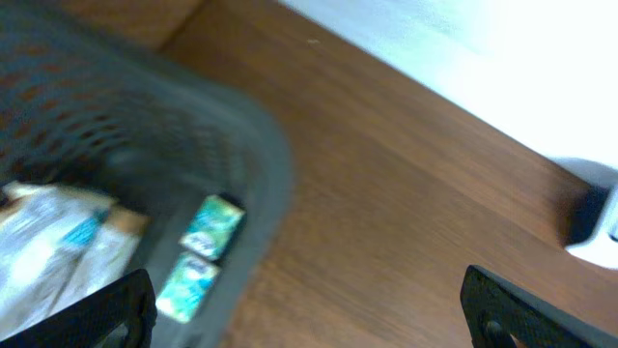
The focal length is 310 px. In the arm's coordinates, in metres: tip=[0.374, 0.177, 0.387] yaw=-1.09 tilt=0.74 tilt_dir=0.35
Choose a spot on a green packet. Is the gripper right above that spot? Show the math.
Green packet: at (187, 285)
Spot straight below the gripper: (277, 268)
Gap right in the picture: about -0.118 m
Gap up in the picture: about -0.022 m
Picture right, in the arm's axes = (cos(yaw), sin(yaw)) = (cos(-1.09), sin(-1.09)) = (0.462, -0.887)
Picture up, in the arm's axes = (-sin(yaw), cos(yaw)) = (0.887, 0.462)
Move = gap right * picture right + gap up * picture up = -0.118 * (0.462, -0.887) + (-0.022) * (0.887, 0.462) = (-0.074, 0.095) m
Target = tip + move = (0.374, 0.177) + (-0.074, 0.095) = (0.300, 0.272) m
Length of the move = sqrt((-0.074)^2 + 0.095^2) = 0.120 m
Lined up (within 0.02 m)? 0.120 >= 0.02, so no
